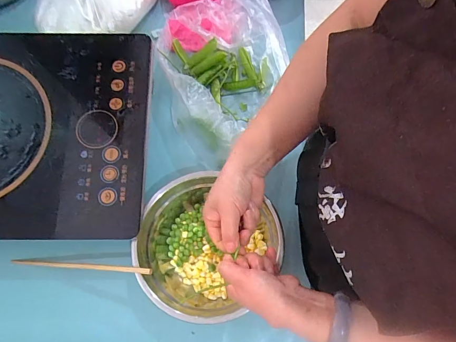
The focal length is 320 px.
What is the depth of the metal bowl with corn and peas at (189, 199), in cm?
49.1
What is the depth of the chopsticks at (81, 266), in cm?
47.3
